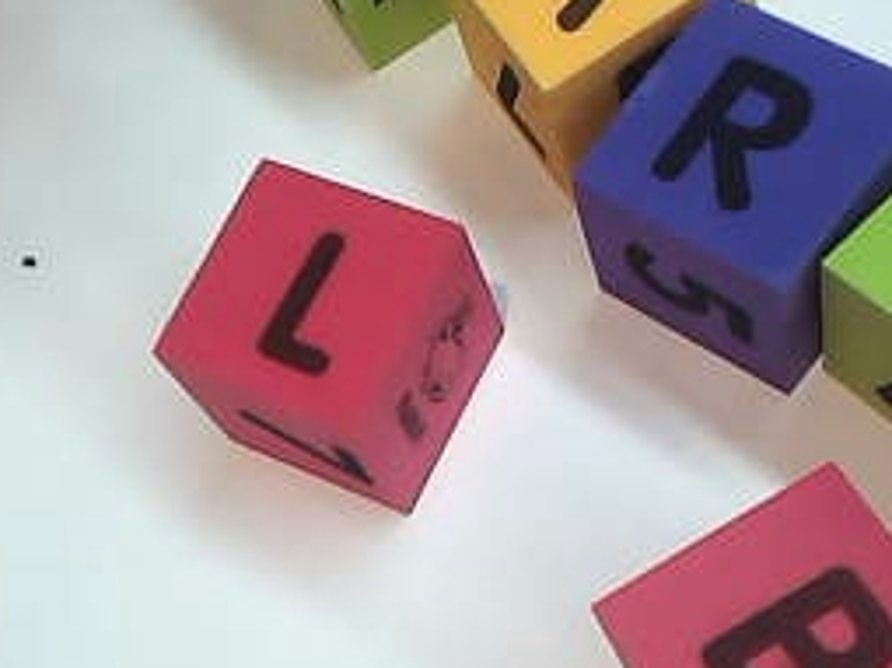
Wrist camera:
The range from the camera to the purple block at x=760, y=138 is 31.1 cm.
The real-world width of the purple block at x=760, y=138 is close to 5.1 cm.
